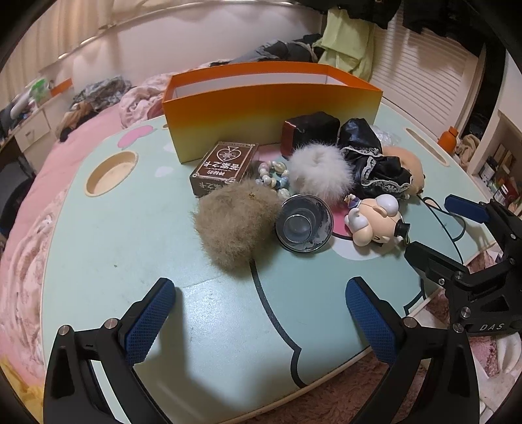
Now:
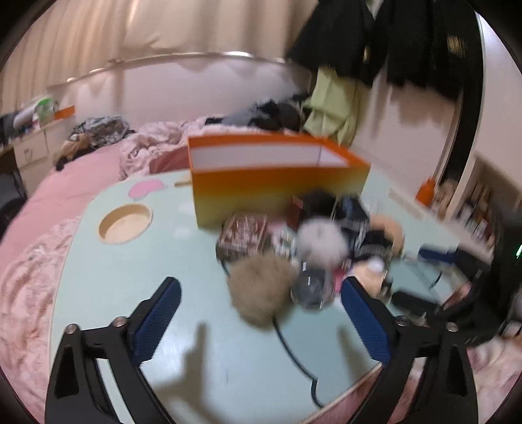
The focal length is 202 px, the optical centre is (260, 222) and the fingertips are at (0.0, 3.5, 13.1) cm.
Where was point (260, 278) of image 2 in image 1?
[231, 210]
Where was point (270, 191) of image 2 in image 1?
[260, 117]
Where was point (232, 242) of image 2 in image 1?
[207, 171]
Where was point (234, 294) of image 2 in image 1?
[199, 231]
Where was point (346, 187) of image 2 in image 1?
[354, 112]
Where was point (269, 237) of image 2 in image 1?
[256, 166]
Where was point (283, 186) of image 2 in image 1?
[275, 111]
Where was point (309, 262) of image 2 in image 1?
[302, 194]
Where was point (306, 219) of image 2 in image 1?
[302, 146]
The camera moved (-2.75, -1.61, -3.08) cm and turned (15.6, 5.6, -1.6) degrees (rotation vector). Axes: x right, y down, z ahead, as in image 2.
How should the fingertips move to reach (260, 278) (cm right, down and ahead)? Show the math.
In image 1: (231, 210)
Lens distortion: small
Corrected for the turn = (231, 210) rotated by (-15.6, -5.6, 1.6) degrees = (209, 265)
Disparity in x = 209 - 260 = -51 px
Pixels from centre = 209 - 260 = -51 px
Depth = (focal length * move right - pixels from centre * move ahead) / disparity = (202 * (-2.75) - (-51) * (-3.08)) / (-51) = (-555.5 - 157.08) / (-51) = -712.58 / (-51) = 14.0 cm
Right of the camera ~ -0.1 cm
Down from the camera ~ 4.0 cm
Offset = (right, down, depth) - fingertips = (-0.1, 4.0, 14.0) - (0.0, 3.5, 13.1) = (-0.1, 0.5, 0.9) cm
Between the fingers? maybe
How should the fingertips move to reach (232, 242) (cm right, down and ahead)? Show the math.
In image 1: (207, 171)
Lens distortion: small
Corrected for the turn = (207, 171) rotated by (-15.6, -5.6, 1.6) degrees = (188, 225)
Disparity in x = 188 - 232 = -44 px
Pixels from centre = 188 - 260 = -72 px
Depth = (focal length * move right - pixels from centre * move ahead) / disparity = (202 * (-2.75) - (-72) * (-3.08)) / (-44) = (-555.5 - 221.76) / (-44) = -777.26 / (-44) = 17.7 cm
Right of the camera = (x - centre x) * depth / focal length = (232 - 260) * 17.7 / 202 = -2.5 cm
Down from the camera = (y - centre y) * depth / focal length = (242 - 222) * 17.7 / 202 = 1.8 cm
Offset = (right, down, depth) - fingertips = (-2.5, 1.8, 17.7) - (0.0, 3.5, 13.1) = (-2.5, -1.7, 4.6) cm
Between the fingers? no
